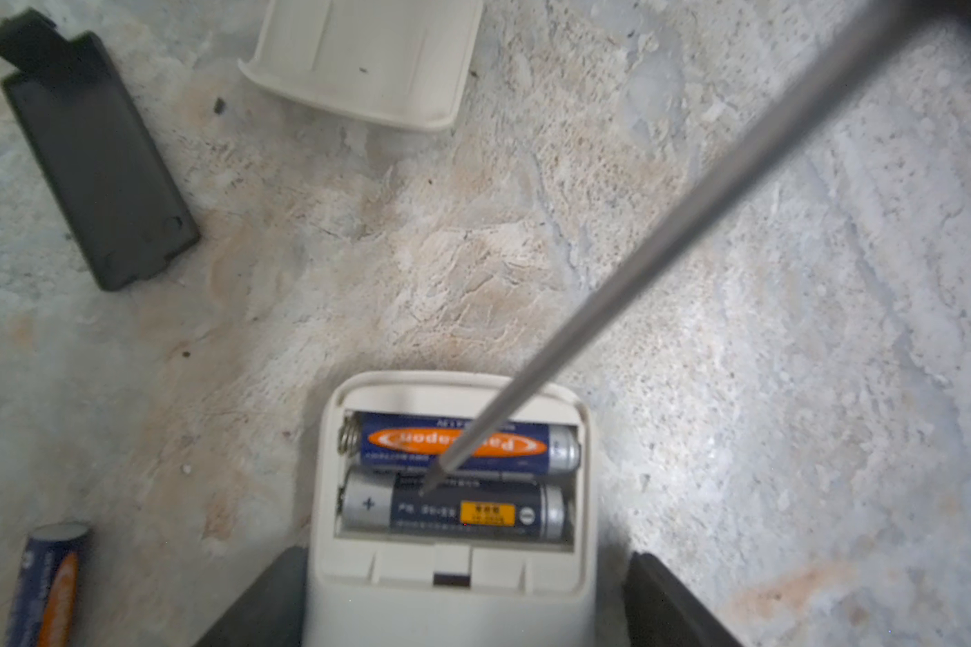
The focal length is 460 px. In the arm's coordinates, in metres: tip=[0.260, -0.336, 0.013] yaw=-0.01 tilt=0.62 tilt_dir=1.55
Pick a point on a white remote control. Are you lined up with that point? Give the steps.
White remote control: pixel (445, 623)
Spot straight below the gripper: (465, 572)
Error right in the picture ~ -0.003 m
Error up in the picture ~ -0.005 m
Picture right, in the arm's axes = (cos(yaw), sin(yaw)) = (cos(-0.01), sin(-0.01)) = (1.000, -0.010)
Picture up, in the arm's axes = (-sin(yaw), cos(yaw)) = (0.010, 1.000)
Move = error right * picture right + error up * picture up = -0.003 * (1.000, -0.010) + (-0.005) * (0.010, 1.000) = (-0.003, -0.005) m
Goal = tip + move = (0.260, -0.336) + (-0.003, -0.005) = (0.257, -0.341) m
Distance to move = sqrt((-0.003)**2 + (-0.005)**2) = 0.006 m
Lined up (within 0.02 m)? 0.006 < 0.02, so yes
